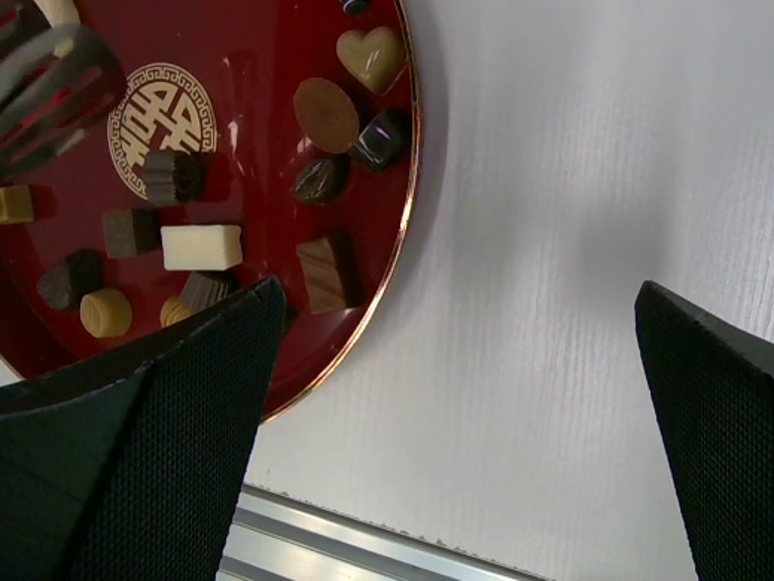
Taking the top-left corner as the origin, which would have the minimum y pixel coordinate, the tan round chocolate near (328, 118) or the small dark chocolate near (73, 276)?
the tan round chocolate
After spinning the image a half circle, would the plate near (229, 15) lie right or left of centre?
right
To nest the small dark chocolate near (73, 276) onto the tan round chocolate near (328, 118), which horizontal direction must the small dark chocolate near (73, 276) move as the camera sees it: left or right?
right
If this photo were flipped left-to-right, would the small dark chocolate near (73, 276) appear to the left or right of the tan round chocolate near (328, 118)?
right
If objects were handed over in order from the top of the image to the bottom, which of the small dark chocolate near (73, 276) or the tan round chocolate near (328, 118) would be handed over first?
the tan round chocolate
